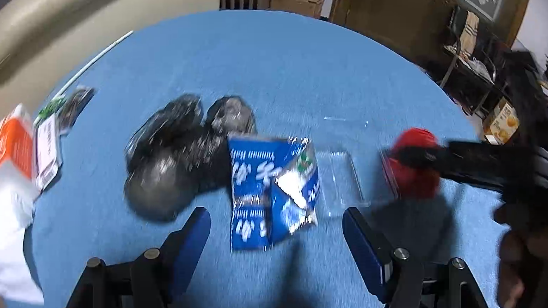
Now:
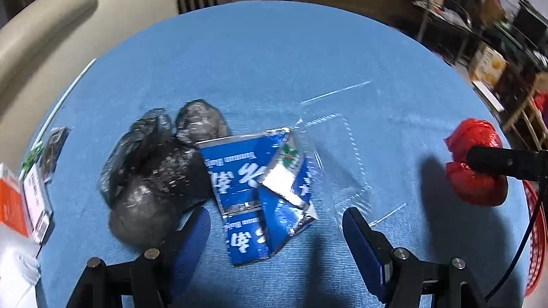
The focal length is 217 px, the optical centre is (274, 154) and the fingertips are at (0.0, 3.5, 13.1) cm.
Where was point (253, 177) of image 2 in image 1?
[268, 175]
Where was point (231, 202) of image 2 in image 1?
[244, 193]
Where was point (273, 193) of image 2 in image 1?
[283, 193]
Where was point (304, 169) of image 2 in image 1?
[314, 179]
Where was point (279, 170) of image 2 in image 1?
[293, 174]
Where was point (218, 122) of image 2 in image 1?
[249, 119]
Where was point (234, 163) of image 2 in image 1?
[255, 159]
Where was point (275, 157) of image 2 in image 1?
[291, 162]
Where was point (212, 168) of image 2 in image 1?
[235, 159]
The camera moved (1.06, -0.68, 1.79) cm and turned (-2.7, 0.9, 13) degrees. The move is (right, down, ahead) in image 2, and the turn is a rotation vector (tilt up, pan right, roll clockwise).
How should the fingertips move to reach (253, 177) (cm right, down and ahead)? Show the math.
Match in image 1: (268, 175)
Lens distortion: small
Corrected for the turn = (268, 175) rotated by (2.7, -0.9, -13) degrees = (268, 166)
Disparity in x = 268 - 253 = 15 px
Pixels from centre = 268 - 274 = -6 px
Depth = (focal length * move right - pixels from centre * move ahead) / disparity = (217 * 1.06 - (-6) * 1.79) / 15 = (230.02 - (-10.74)) / 15 = 240.76 / 15 = 16.1 cm
Right of the camera = (x - centre x) * depth / focal length = (253 - 274) * 16.1 / 217 = -1.6 cm
Down from the camera = (y - centre y) * depth / focal length = (177 - 154) * 16.1 / 217 = 1.7 cm
From the fingertips = (right, down, depth) - fingertips = (-1.6, 1.7, 16.1) - (0.0, 3.5, 13.1) = (-1.6, -1.8, 3.0) cm
Between the fingers? no
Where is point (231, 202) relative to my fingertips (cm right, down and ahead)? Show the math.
Match in image 1: (244, 193)
Lens distortion: small
Corrected for the turn = (244, 193) rotated by (2.7, -0.9, -13) degrees = (249, 189)
Disparity in x = 249 - 231 = 18 px
Pixels from centre = 249 - 274 = -25 px
Depth = (focal length * move right - pixels from centre * move ahead) / disparity = (217 * 1.06 - (-25) * 1.79) / 18 = (230.02 - (-44.75)) / 18 = 274.77 / 18 = 15.3 cm
Right of the camera = (x - centre x) * depth / focal length = (231 - 274) * 15.3 / 217 = -3.0 cm
Down from the camera = (y - centre y) * depth / focal length = (202 - 154) * 15.3 / 217 = 3.4 cm
From the fingertips = (right, down, depth) - fingertips = (-3.0, 3.4, 15.3) - (0.0, 3.5, 13.1) = (-3.0, -0.1, 2.2) cm
Between the fingers? no
